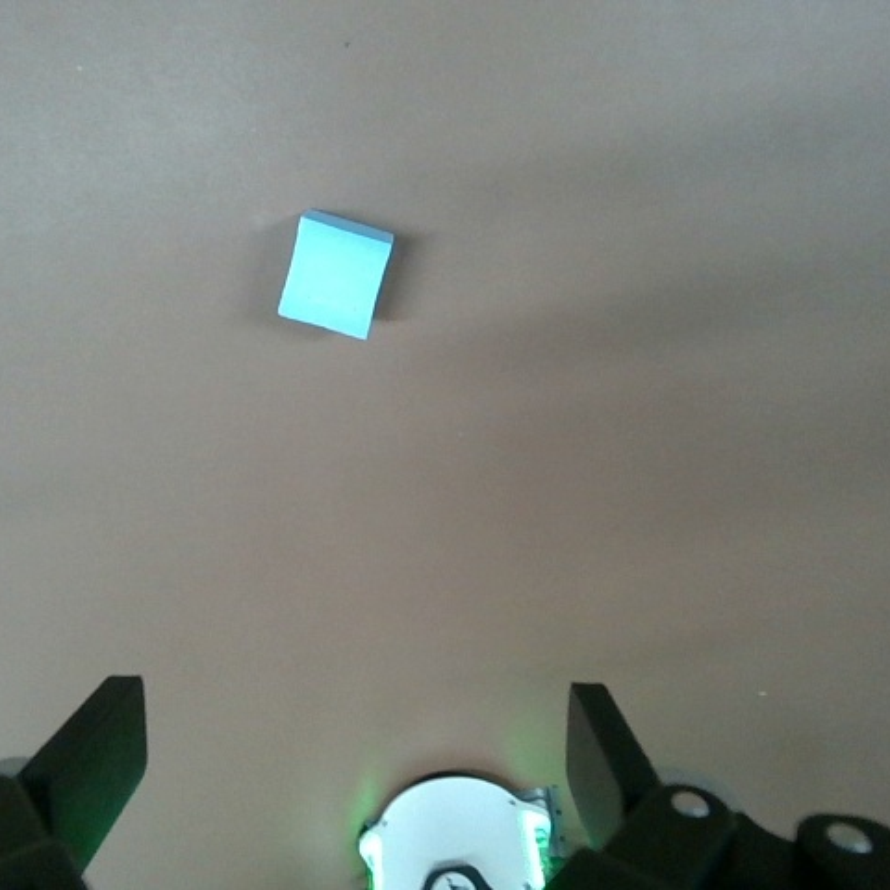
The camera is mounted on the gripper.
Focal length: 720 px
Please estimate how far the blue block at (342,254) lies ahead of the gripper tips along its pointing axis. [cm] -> 28.7 cm
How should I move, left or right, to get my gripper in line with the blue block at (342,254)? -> left
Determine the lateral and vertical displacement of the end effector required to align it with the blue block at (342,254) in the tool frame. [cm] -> left: 2.7 cm, up: 15.8 cm
